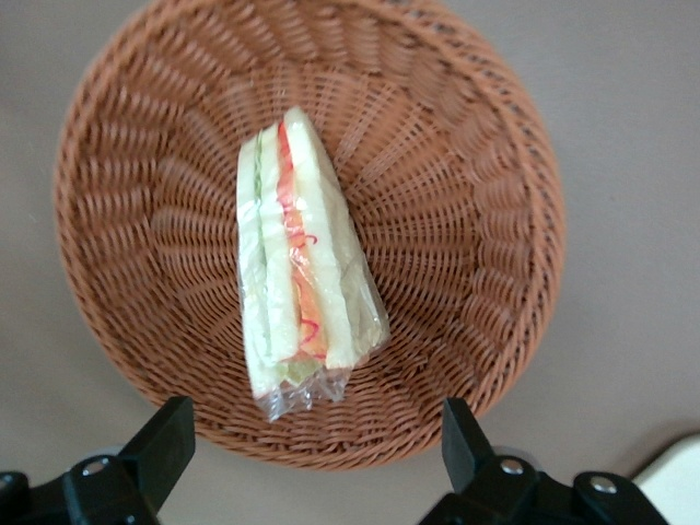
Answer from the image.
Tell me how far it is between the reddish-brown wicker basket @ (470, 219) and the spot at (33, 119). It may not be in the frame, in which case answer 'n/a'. 12.0 in.
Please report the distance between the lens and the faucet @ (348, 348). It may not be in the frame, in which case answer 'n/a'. n/a
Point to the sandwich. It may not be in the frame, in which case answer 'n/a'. (293, 264)
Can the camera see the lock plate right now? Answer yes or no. No.
